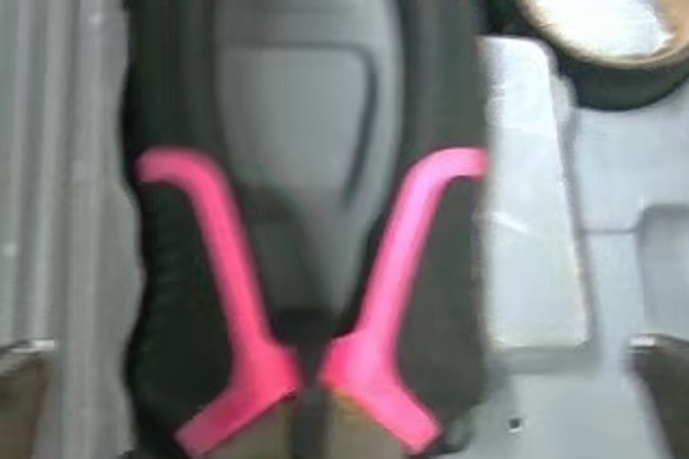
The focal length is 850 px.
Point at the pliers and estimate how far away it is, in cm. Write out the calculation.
Pixel: (308, 414)
Edge pixels: (135, 333), (482, 333)
Size in the image = 482 - 135 = 347 px
Physical size ≈ 4.9 cm
Depth = focal length × physical size / size in the image = 850 × 4.9 / 347 = 12.0 cm
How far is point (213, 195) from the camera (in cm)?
12.0
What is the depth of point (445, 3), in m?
0.132
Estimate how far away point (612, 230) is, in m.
0.140
